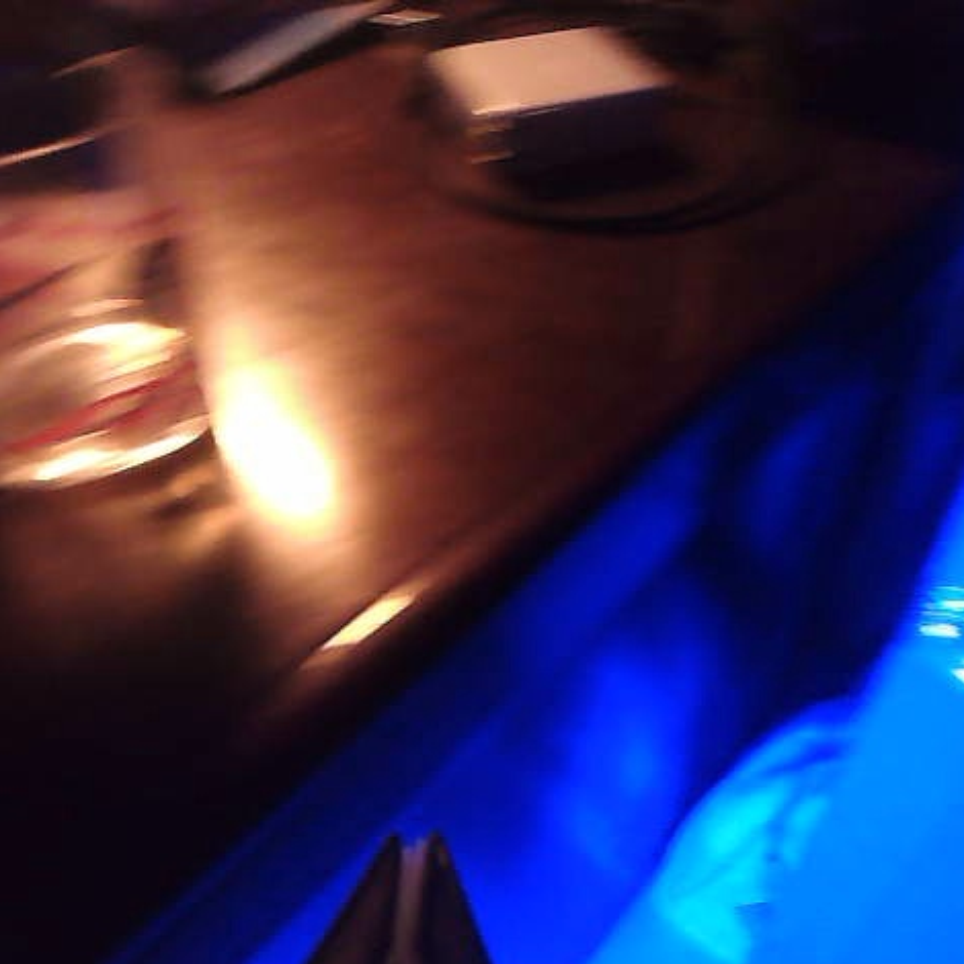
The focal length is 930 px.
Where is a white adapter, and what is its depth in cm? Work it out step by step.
Position in the image: (558, 97)
Edges: (446, 115), (671, 82)
Span in pixels = √((671 − 446)² + (115 − 82)²) = 227 px
Real span ≈ 10.3 cm
Depth = focal length × real span / span in pixels = 930 × 10.3 / 227 = 42.2 cm
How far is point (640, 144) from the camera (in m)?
0.411
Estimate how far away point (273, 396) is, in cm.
28.4
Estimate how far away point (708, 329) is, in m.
0.314
